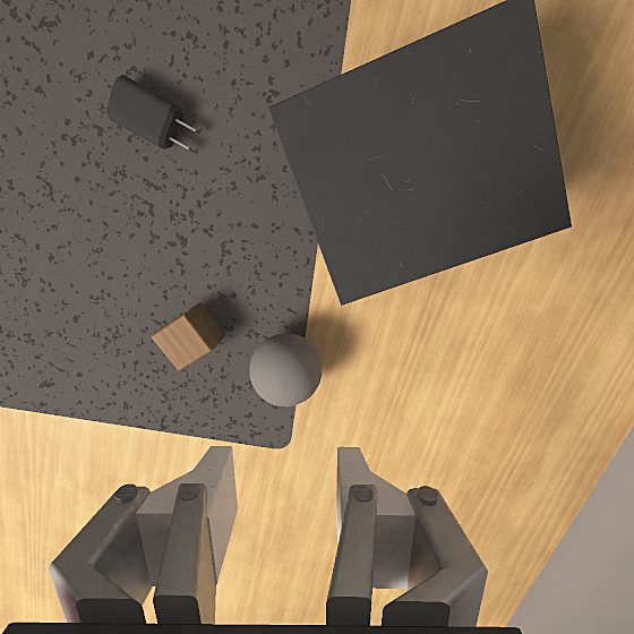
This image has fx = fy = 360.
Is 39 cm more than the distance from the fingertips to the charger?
yes
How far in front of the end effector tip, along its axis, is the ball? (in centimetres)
14.1 cm
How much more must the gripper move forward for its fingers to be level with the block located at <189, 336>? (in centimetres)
16.5 cm
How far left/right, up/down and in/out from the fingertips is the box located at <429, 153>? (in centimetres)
6.6 cm to the right / 10.0 cm up / 11.4 cm forward
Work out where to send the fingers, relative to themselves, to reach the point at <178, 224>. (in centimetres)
10.1 cm to the left / 5.8 cm up / 20.1 cm forward
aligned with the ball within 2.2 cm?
no
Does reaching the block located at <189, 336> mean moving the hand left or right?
left
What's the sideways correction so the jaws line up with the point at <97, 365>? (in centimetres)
18.9 cm to the left
